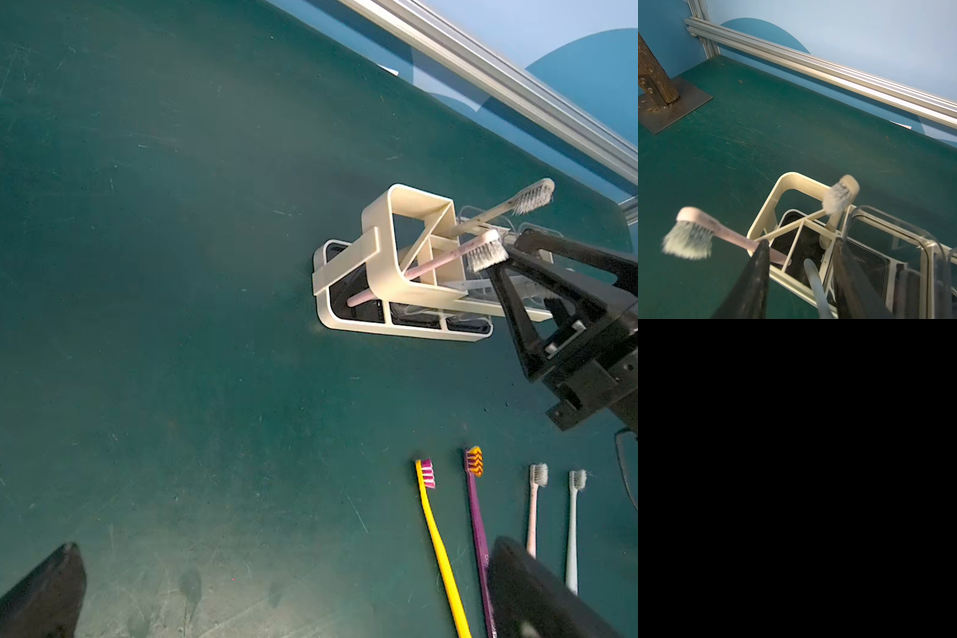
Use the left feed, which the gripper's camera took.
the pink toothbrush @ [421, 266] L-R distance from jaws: 0.095 m to the right
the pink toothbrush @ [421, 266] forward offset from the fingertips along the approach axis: 0.201 m
